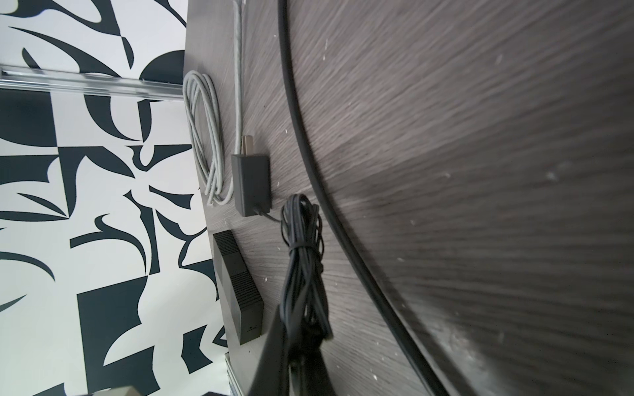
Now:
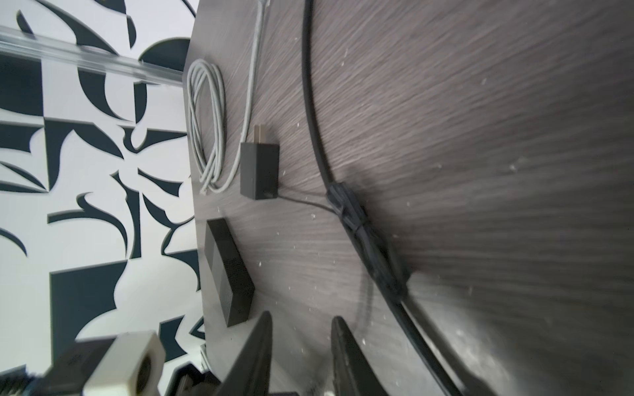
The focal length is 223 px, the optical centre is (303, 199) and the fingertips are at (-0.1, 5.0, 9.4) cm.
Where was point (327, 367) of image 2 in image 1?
out of view
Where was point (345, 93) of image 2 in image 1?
[330, 91]
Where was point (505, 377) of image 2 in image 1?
out of view
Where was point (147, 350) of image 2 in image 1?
out of view
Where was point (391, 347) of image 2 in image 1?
[405, 389]
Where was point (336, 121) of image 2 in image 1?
[324, 124]
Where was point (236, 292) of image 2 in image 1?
[244, 309]
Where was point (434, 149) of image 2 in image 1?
[439, 154]
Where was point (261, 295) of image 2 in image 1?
[270, 311]
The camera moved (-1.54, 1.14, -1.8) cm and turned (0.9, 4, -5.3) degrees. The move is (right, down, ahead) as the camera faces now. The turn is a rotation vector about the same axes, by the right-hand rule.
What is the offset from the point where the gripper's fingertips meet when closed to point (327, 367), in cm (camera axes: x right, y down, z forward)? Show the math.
Match in image 1: out of view, so can't triangulate
Estimated depth ≈ 16.7 cm
Right of the camera ≈ 1.8 cm
Down from the camera ≈ 11.8 cm
From the fingertips = (right, down, depth) − fingertips = (1.8, 11.8, 16.7) − (-0.1, 5.0, 9.4) = (1.9, 6.8, 7.3) cm
Between the fingers? no
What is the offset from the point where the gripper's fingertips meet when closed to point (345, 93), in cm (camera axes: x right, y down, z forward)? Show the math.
Match in image 1: (330, 91)
Lens distortion: small
With the camera's turn undone = (330, 91) rotated by (-0.9, -4, 5.3) degrees = (324, 98)
Shift in x = 324 − 345 = -21 px
Pixels from centre = 324 − 303 = 21 px
Depth = (focal length × move right − pixels from centre × move ahead) / shift = (223 × (-1.54) − 21 × (-1.8)) / (-21) = (-343.42 − (-37.8)) / (-21) = -305.62 / (-21) = 14.6 cm
Right of the camera ≈ 2.7 cm
Down from the camera ≈ -6.5 cm
From the fingertips = (right, down, depth) − fingertips = (2.7, -6.5, 14.6) − (-0.1, 5.0, 9.4) = (2.8, -11.5, 5.2) cm
Between the fingers? no
